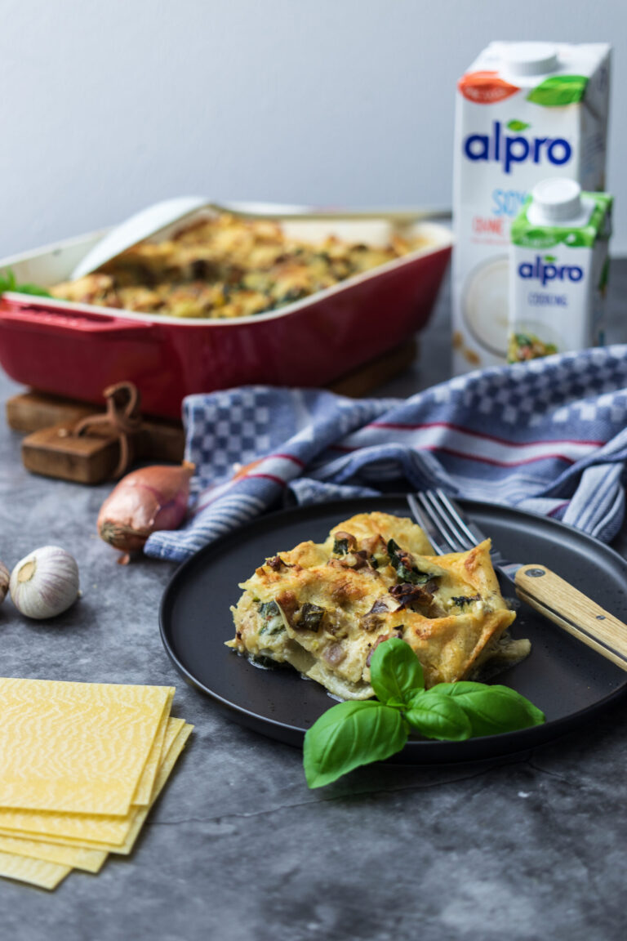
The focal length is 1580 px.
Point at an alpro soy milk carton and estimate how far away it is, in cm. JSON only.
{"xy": [507, 161], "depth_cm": 97.5}
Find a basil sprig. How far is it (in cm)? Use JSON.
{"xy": [406, 714], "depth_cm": 69.3}
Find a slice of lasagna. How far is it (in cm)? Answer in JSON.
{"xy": [374, 606], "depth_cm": 74.4}
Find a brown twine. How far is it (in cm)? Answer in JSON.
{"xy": [117, 421], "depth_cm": 97.1}
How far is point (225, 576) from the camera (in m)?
0.833
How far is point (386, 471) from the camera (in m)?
0.939
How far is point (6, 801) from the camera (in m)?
0.675
